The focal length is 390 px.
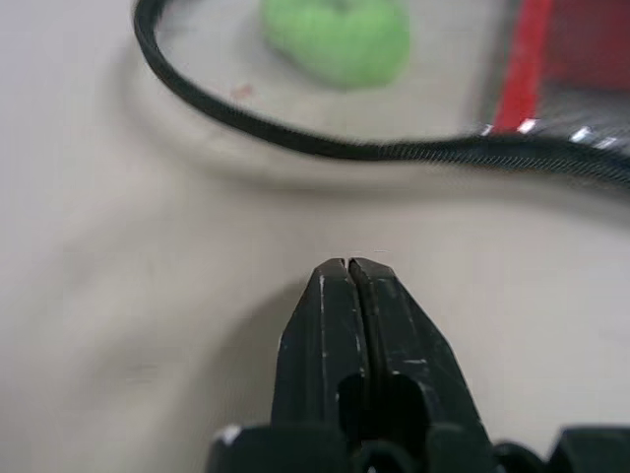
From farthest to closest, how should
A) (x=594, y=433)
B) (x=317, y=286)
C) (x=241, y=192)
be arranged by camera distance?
(x=241, y=192), (x=317, y=286), (x=594, y=433)

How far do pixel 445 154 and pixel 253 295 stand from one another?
0.070 meters

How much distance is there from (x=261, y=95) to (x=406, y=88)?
5.6cm

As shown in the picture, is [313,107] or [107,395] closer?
[107,395]

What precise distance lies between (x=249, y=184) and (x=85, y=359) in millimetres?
69

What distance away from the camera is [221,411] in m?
0.093

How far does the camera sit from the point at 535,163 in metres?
0.116

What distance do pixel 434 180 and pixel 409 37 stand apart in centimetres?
7.5

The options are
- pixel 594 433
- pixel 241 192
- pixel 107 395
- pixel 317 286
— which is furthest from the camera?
pixel 241 192

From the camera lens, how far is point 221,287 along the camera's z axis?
11.1cm

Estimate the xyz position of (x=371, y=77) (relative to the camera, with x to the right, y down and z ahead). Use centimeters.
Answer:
(2.2, -6.3, 15.0)

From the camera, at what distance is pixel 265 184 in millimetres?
126

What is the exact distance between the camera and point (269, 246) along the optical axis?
116 millimetres

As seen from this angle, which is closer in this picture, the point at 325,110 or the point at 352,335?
the point at 352,335

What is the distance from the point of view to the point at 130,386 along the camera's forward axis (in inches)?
3.91

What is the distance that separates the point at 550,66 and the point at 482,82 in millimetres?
24

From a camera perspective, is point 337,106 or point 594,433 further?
point 337,106

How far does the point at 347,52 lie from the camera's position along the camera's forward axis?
147 millimetres

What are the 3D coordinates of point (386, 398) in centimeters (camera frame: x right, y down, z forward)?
(1.1, 2.5, 6.1)

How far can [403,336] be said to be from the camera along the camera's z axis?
66mm

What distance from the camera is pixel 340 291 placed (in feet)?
0.244

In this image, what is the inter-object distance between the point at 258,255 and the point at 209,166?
1.54 inches

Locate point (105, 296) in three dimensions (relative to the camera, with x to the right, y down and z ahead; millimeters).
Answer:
(-61, 17, 113)
